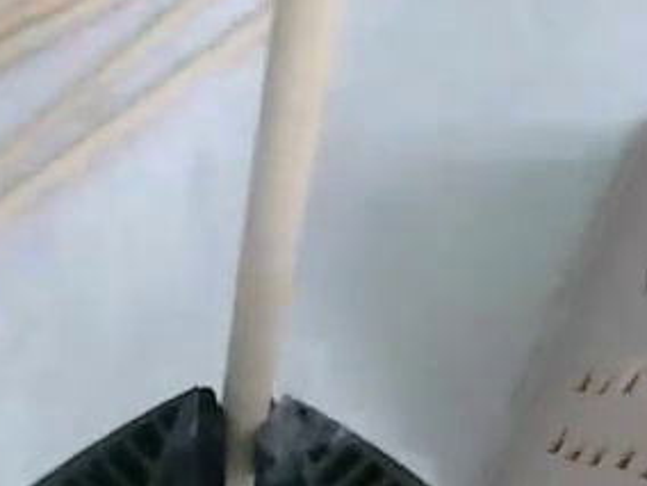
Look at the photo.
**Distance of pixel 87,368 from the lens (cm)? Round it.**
28 centimeters.

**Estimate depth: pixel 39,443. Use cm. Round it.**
28 centimeters.

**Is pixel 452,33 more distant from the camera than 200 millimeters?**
Yes.

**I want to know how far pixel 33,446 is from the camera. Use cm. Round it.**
28 centimeters.

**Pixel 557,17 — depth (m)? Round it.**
0.30 meters.

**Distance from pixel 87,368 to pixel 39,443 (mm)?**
24 millimeters.

